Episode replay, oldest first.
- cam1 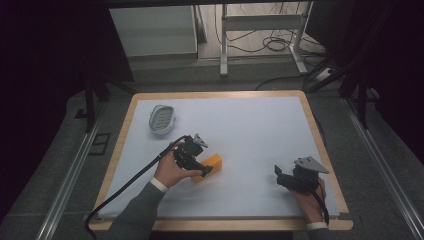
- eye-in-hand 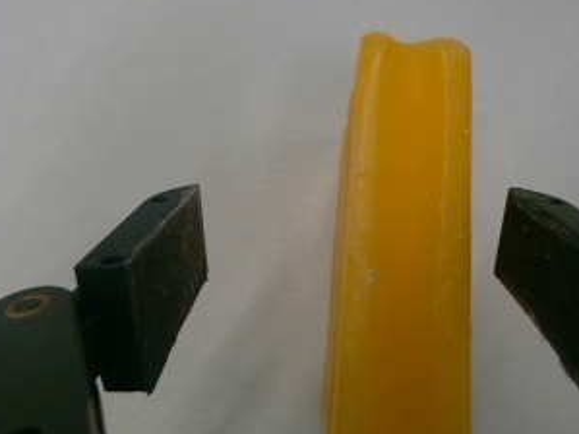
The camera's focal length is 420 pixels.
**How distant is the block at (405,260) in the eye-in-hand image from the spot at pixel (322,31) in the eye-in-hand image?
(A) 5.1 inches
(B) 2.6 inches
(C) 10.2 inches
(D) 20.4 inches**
(A) 5.1 inches

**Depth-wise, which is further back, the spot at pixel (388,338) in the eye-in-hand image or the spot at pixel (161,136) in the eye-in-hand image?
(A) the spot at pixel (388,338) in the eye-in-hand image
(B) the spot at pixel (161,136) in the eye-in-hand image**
(B) the spot at pixel (161,136) in the eye-in-hand image

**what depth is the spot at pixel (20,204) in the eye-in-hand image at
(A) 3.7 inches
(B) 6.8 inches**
(B) 6.8 inches

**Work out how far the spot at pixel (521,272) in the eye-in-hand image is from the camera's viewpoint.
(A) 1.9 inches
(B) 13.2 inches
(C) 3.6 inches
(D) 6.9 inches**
(C) 3.6 inches

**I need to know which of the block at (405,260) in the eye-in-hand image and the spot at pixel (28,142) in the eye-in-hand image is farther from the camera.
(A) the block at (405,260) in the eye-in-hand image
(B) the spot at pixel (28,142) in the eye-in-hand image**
(B) the spot at pixel (28,142) in the eye-in-hand image

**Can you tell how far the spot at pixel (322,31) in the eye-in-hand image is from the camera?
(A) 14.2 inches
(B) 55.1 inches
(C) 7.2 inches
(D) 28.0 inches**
(C) 7.2 inches

